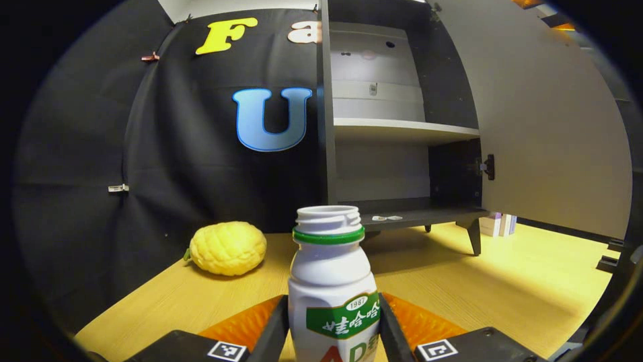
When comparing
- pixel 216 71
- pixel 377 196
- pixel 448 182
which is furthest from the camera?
pixel 216 71

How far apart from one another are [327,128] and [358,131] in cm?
8.6

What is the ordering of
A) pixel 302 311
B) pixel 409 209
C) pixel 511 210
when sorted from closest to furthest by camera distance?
1. pixel 302 311
2. pixel 511 210
3. pixel 409 209

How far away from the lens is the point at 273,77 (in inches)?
30.60

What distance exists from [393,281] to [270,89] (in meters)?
0.83

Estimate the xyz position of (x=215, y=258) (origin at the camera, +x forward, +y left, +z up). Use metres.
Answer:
(0.372, 0.217, -0.173)

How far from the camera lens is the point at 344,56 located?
639mm

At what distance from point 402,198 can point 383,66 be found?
0.53m

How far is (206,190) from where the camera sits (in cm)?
74.0

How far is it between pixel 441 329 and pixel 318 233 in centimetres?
8.7

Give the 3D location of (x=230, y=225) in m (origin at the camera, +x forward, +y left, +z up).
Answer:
(0.434, 0.202, -0.109)

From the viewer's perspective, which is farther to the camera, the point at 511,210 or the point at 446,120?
the point at 446,120

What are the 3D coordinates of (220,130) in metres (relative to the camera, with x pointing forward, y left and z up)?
(0.746, 0.390, 0.227)

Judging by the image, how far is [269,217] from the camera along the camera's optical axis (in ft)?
2.55

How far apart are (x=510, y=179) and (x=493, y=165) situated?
0.06 metres

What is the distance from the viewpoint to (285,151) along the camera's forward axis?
0.78m

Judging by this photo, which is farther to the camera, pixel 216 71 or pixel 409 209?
pixel 216 71

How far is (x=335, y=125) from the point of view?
34.6 cm

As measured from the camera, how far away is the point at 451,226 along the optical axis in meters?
0.67

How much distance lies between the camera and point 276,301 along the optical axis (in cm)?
11.9

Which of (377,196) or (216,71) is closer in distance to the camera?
(377,196)

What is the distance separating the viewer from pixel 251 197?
30.24 inches

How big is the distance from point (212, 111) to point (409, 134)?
72.6cm
